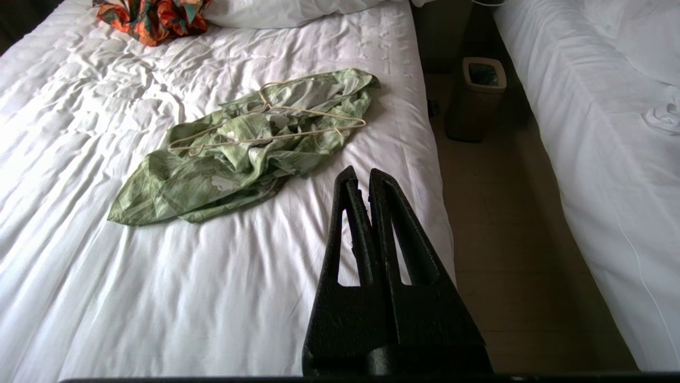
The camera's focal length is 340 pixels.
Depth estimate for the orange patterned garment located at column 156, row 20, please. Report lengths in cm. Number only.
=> 96.1
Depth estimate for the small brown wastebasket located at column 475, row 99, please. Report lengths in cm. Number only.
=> 142.8
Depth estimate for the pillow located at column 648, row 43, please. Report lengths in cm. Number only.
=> 87.6
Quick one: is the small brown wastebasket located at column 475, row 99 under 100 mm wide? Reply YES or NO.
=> NO
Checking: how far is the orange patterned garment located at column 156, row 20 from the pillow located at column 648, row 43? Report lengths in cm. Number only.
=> 132.4
